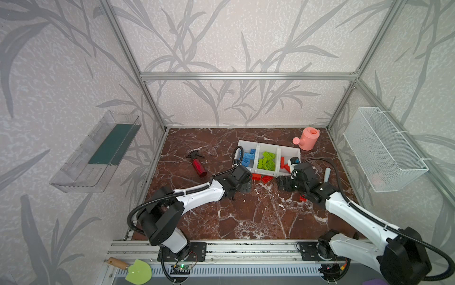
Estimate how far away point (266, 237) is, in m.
0.790
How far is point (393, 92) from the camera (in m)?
0.772
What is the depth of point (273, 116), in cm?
121.5
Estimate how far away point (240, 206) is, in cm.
88.4
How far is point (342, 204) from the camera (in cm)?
53.1
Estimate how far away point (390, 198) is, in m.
0.786
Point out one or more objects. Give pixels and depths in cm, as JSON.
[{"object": "green lego", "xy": [265, 166], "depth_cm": 96.8}, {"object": "green lego", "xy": [266, 154], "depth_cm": 105.8}, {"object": "green lego", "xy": [270, 165], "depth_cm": 98.2}, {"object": "red lego", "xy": [282, 162], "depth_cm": 101.2}, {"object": "red lego by bin", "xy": [265, 179], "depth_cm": 95.3}, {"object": "green lego near bottle", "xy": [260, 161], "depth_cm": 101.3}]
